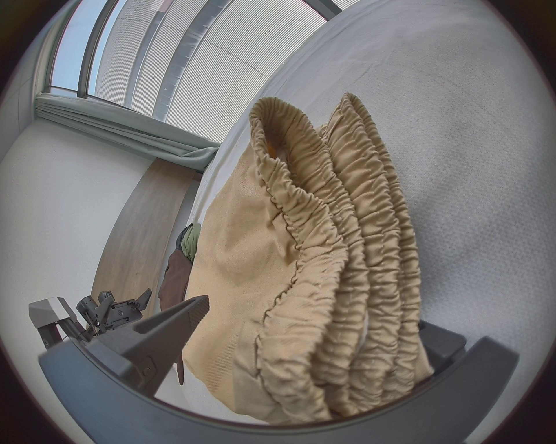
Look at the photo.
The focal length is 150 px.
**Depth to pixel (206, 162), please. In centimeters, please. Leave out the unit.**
113.2

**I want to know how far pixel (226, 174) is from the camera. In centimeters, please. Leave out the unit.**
39.4

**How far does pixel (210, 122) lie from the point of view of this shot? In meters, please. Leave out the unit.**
0.976

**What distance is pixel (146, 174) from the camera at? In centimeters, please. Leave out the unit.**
93.3

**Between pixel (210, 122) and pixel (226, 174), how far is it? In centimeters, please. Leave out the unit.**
94.6

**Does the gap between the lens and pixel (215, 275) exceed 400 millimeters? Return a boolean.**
False

